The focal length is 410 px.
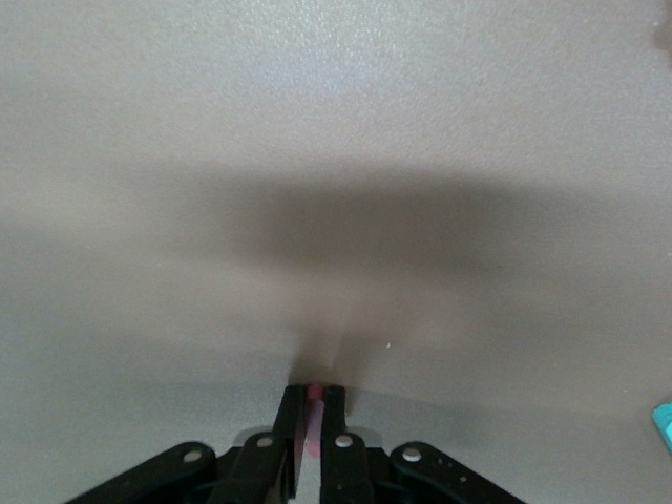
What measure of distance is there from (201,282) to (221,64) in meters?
0.071

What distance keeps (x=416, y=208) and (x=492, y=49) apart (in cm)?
5.0

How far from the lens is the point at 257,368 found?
0.502 feet

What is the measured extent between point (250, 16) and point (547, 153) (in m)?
0.096

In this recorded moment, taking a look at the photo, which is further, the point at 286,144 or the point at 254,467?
the point at 286,144

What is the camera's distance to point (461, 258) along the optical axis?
135mm

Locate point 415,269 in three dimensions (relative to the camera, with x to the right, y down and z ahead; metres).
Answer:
(0.026, 0.004, 0.137)

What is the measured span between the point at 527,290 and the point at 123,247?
13.9 centimetres

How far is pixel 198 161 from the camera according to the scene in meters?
0.128

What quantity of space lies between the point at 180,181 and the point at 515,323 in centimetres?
12.4

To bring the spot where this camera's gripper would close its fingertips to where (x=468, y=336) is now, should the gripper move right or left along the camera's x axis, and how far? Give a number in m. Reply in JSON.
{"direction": "right", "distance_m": 0.057}

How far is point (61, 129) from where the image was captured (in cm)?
12.7

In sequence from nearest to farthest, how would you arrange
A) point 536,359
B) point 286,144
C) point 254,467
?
1. point 254,467
2. point 286,144
3. point 536,359

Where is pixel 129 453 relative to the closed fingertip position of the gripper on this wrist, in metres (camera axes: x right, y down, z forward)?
(-0.078, 0.021, 0.006)

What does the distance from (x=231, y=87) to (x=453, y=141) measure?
0.068 meters

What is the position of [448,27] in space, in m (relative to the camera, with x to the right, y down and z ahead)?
(0.031, -0.064, 0.113)

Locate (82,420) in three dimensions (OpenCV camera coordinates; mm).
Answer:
(-105, 67, 165)

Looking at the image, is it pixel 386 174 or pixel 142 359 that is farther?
pixel 142 359

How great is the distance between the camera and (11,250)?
5.56 inches

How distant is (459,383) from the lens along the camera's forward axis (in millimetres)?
152

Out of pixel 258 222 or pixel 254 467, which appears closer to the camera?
pixel 254 467

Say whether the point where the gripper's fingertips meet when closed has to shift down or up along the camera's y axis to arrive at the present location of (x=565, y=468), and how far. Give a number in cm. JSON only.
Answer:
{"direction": "down", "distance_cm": 2.4}

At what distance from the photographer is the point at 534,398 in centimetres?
15.3

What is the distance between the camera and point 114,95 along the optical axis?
4.84 inches

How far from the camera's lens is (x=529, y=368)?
0.486 feet

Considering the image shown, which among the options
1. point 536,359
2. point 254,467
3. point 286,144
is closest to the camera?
point 254,467

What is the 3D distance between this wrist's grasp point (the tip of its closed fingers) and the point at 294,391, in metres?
0.017
